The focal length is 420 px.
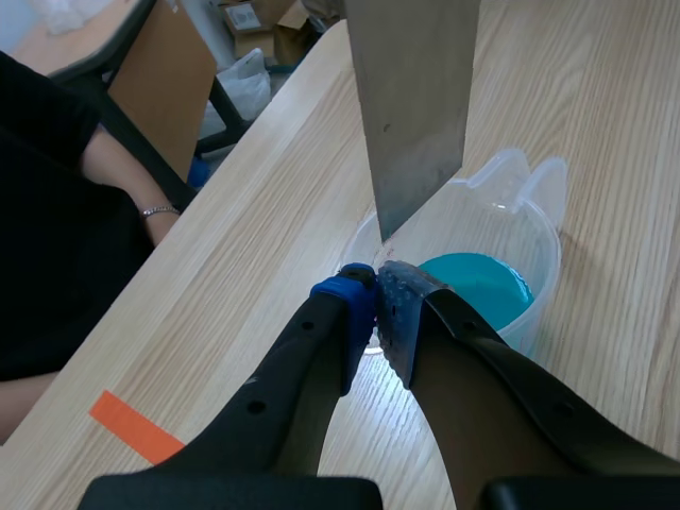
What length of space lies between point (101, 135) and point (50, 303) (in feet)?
1.01

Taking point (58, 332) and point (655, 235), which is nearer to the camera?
point (655, 235)

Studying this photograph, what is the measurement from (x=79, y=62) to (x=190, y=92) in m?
0.43

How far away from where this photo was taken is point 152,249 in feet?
1.98

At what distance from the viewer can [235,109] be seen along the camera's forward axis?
1.65 m

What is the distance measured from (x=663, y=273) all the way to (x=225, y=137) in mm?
1724

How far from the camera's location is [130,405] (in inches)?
12.11

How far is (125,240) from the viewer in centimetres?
57.5

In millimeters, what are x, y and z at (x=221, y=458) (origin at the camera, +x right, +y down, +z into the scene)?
(-17, 27, 57)

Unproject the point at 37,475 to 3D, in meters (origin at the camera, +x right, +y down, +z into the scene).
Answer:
(-0.221, 0.154, 0.300)

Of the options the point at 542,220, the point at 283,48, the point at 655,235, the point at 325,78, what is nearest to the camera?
the point at 542,220

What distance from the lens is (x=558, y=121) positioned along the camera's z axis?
322 millimetres

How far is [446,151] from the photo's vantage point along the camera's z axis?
0.14 m

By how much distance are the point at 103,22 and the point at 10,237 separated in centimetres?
78.2

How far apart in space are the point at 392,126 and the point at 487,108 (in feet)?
0.94

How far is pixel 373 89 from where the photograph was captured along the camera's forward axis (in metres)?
0.10

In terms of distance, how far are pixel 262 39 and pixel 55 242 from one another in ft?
5.60

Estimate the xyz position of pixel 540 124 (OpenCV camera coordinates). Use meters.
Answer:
(0.155, -0.110, 0.326)

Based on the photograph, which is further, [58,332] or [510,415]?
[58,332]

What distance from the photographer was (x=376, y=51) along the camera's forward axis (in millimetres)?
93

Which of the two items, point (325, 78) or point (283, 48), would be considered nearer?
point (325, 78)

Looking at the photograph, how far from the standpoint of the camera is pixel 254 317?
31.5 cm

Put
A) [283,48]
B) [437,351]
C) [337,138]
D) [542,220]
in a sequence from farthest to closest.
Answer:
[283,48] → [337,138] → [542,220] → [437,351]
